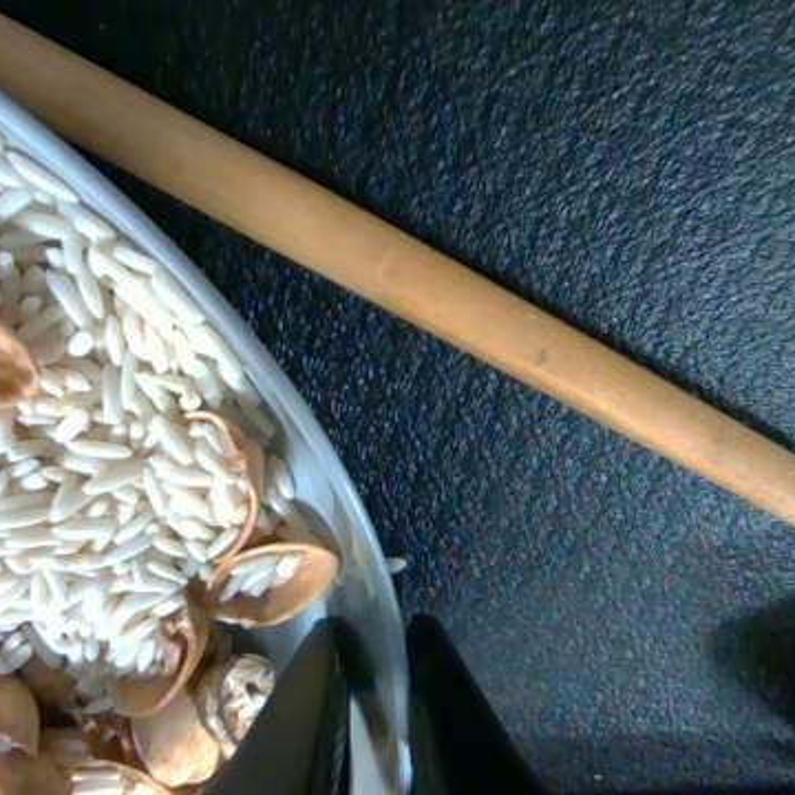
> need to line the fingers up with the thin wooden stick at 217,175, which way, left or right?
It's left for the thin wooden stick at 217,175.
